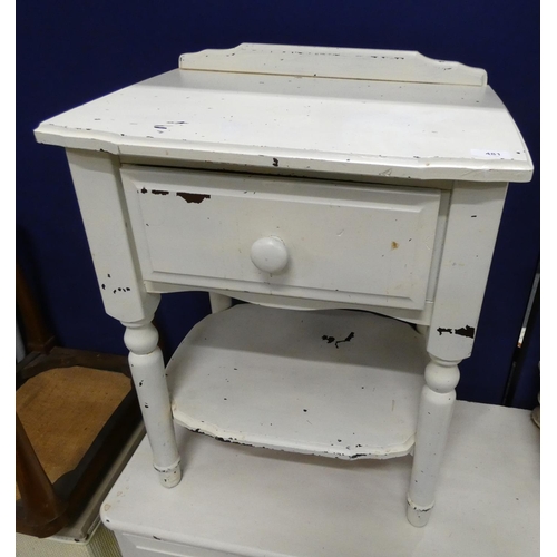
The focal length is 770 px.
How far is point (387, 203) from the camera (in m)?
0.806
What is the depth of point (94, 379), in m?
1.400
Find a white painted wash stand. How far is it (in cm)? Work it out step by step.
Position in the image: (300, 242)
Edges: (149, 81), (447, 509)
Size in pixels = sqrt((447 - 149)^2 + (509 - 81)^2) = 522 px
Physical size ≈ 59.1 cm
Depth = focal length * physical size / size in pixels = 770 * 59.1 / 522 = 87.2 cm
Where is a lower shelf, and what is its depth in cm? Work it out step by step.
Position in the image: (301, 380)
Edges: (167, 371), (419, 389)
Size in pixels = sqrt((419 - 167)^2 + (389 - 371)^2) = 253 px
Physical size ≈ 35.7 cm
Depth = focal length * physical size / size in pixels = 770 * 35.7 / 253 = 108.7 cm
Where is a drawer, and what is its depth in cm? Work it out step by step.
Position in the image: (284, 236)
Edges: (130, 218), (431, 252)
Size in pixels = sqrt((431 - 130)^2 + (252 - 218)^2) = 303 px
Physical size ≈ 33.0 cm
Depth = focal length * physical size / size in pixels = 770 * 33.0 / 303 = 83.9 cm
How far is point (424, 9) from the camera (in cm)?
104.3
